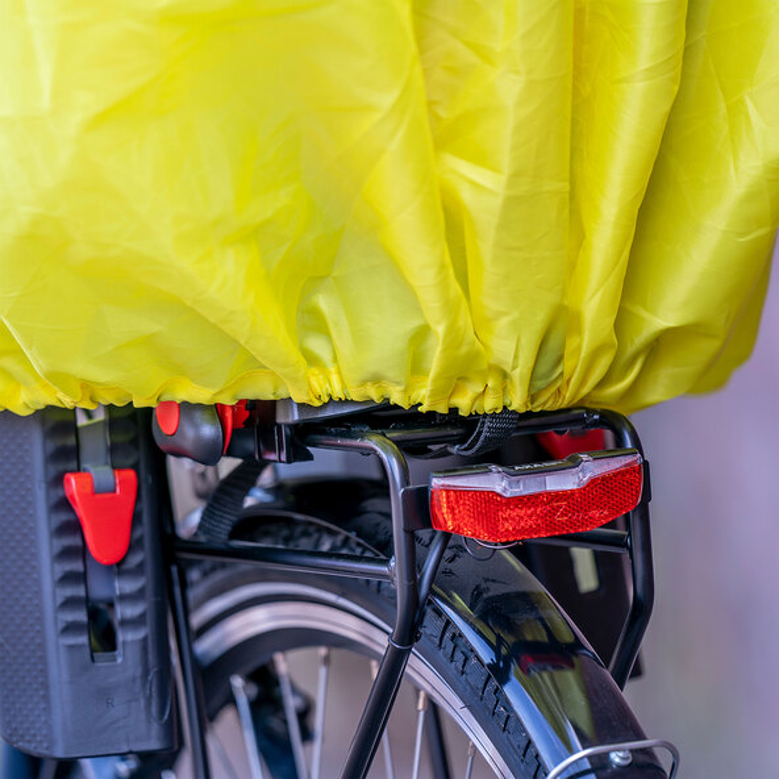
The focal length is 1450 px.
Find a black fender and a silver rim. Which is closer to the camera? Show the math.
Black fender: at (507, 636), depth ≈ 71.1 cm
Silver rim: at (346, 629), depth ≈ 83.5 cm
Compare the depths: 71.1 < 83.5
Answer: black fender
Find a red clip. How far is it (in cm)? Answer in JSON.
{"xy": [104, 513], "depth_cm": 78.1}
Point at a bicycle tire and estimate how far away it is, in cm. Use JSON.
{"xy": [351, 603], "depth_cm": 82.0}
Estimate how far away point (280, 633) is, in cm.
89.7
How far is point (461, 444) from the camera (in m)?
0.719
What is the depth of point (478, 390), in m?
0.674
